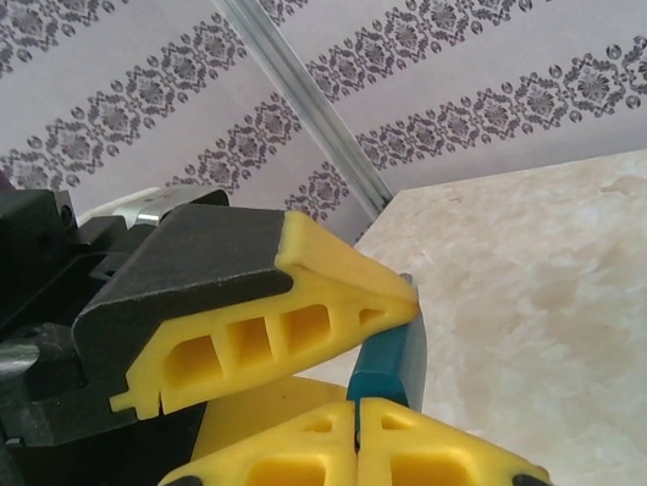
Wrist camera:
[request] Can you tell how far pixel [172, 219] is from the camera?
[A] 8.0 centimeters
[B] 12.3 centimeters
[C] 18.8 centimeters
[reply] [B]
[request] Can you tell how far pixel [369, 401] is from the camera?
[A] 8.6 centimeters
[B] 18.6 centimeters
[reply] [A]
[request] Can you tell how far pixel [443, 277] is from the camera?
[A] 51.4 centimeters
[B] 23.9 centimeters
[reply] [A]
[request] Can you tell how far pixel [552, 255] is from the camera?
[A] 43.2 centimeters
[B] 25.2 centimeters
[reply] [A]
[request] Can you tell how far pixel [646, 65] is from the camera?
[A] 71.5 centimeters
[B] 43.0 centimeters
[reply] [B]
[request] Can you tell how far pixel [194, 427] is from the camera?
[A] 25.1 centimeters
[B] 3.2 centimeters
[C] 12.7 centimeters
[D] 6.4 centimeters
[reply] [C]
